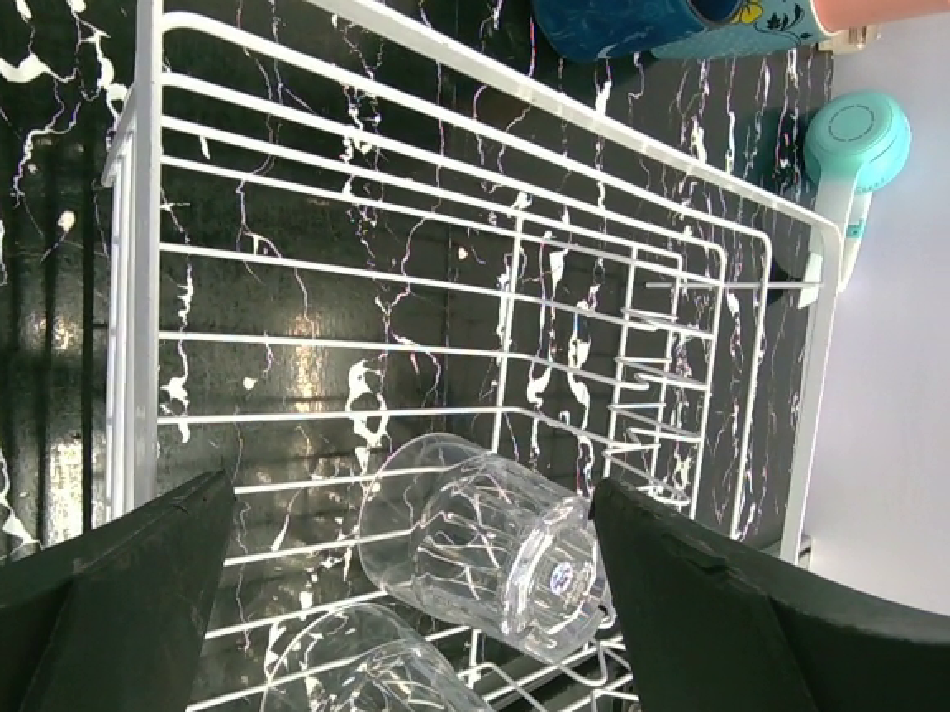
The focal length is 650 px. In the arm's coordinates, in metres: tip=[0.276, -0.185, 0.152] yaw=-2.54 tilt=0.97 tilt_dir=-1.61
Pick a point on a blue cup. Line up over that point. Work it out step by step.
Blue cup: at (589, 32)
Going straight down, the gripper lands at: (183, 410)
Gap right in the image ≈ 0.210 m
Gap up in the image ≈ 0.188 m
Image right, in the arm's axes = (cos(yaw), sin(yaw)) = (cos(-2.54), sin(-2.54)) = (-0.824, -0.566)
Image up, in the arm's axes = (-sin(yaw), cos(yaw)) = (0.566, -0.824)
Move = gap right · image right + gap up · image up = 0.210 · (-0.824, -0.566) + 0.188 · (0.566, -0.824) = (-0.067, -0.274) m
Target = tip + move = (0.276, -0.185) + (-0.067, -0.274) = (0.209, -0.459) m
Distance to move = √((-0.067)² + (-0.274)²) = 0.282 m
Lined up to begin with (within 0.02 m)? 0.282 ≥ 0.02, so no
